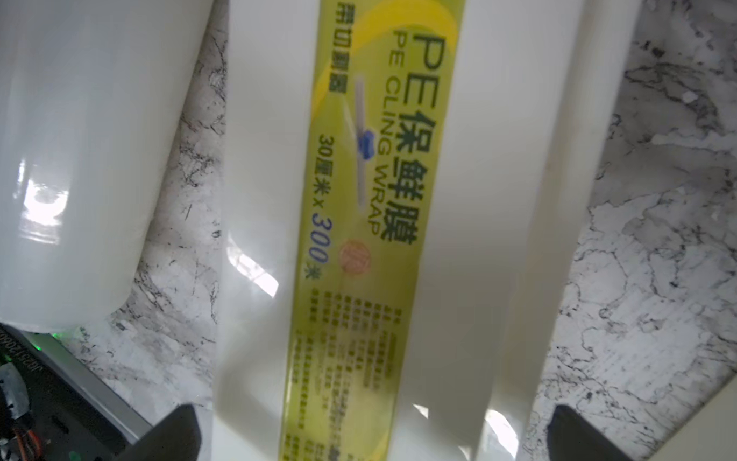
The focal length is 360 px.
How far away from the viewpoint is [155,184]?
0.190 metres

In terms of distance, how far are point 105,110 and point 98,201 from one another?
39 millimetres

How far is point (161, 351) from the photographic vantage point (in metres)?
0.229

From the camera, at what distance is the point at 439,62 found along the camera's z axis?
7.2 cm

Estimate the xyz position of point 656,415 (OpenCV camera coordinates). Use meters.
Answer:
(0.133, 0.079, 0.163)

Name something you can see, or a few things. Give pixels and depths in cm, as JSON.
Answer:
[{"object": "yellow-green label", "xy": [374, 190], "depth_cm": 7.9}]

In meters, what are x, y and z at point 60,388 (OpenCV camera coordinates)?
(-0.207, 0.099, 0.250)

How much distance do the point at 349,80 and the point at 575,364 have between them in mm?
162

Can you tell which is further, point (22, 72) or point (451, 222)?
point (22, 72)

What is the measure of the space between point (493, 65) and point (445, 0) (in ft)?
0.049

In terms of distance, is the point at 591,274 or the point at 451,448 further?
the point at 591,274

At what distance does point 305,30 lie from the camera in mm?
76

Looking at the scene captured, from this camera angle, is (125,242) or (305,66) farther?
(125,242)

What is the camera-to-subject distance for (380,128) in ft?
0.250

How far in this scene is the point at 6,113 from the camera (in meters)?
0.150

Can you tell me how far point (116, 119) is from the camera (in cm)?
16.0

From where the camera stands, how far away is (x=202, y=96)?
18.9cm

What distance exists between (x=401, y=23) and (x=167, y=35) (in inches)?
5.38
